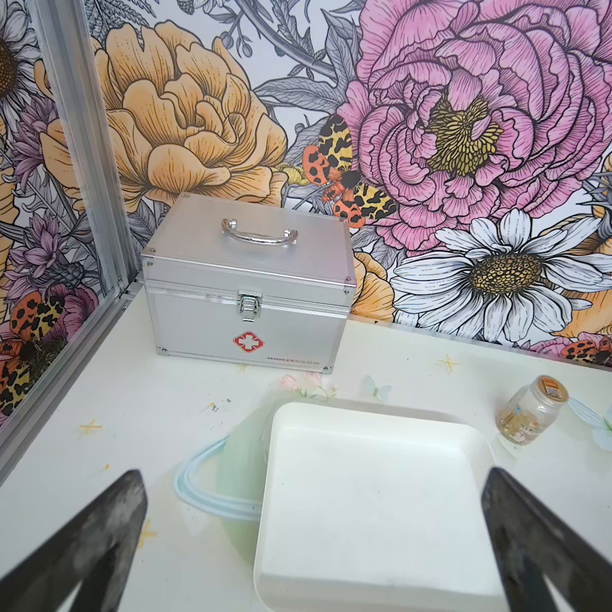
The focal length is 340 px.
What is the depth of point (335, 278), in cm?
41.5
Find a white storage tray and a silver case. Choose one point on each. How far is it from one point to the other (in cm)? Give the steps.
White storage tray: at (375, 536), depth ≈ 36.8 cm
Silver case: at (211, 275), depth ≈ 40.4 cm
Offset in the image plane ≈ 32.4 cm
Depth offset = 40.4 − 36.8 = 3.6 cm
Straight-line distance = √(offset in the image plane² + depth offset²) = √(32.4² + 3.6²) = 32.6 cm
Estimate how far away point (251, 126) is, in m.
0.46
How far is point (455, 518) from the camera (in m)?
0.40
